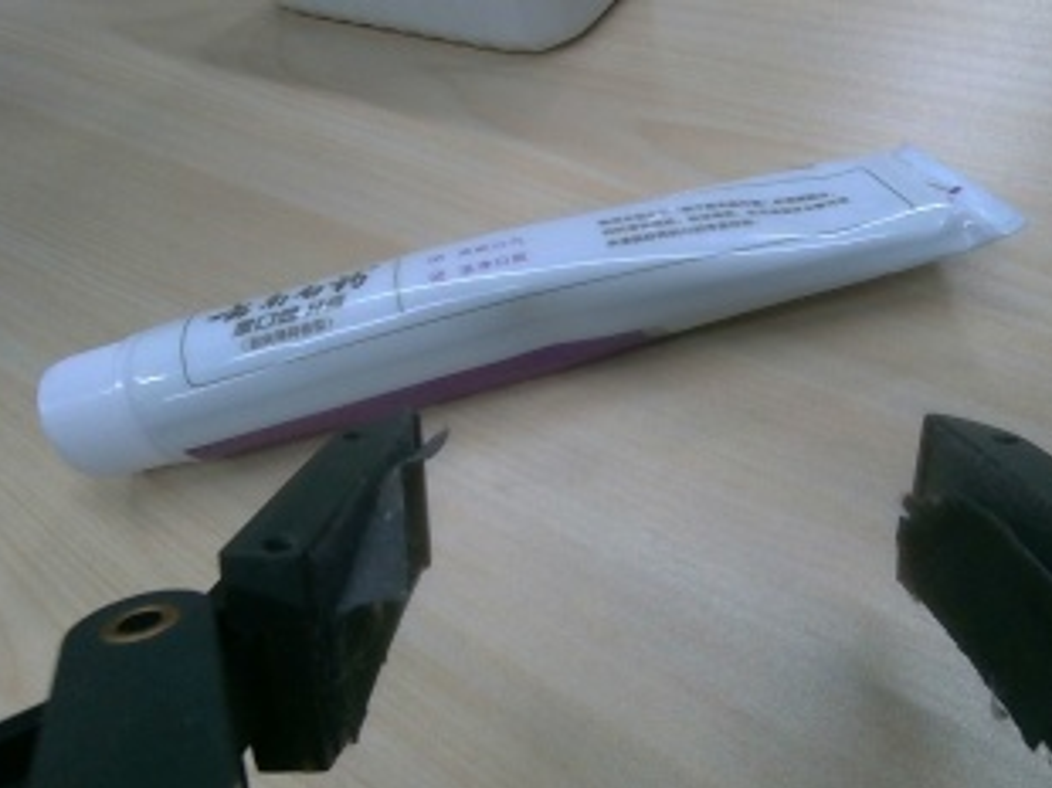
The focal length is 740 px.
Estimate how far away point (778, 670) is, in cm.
12.6
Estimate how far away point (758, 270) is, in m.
0.15
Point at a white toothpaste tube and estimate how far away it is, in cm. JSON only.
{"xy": [483, 314], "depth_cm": 14.6}
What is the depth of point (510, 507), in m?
0.15
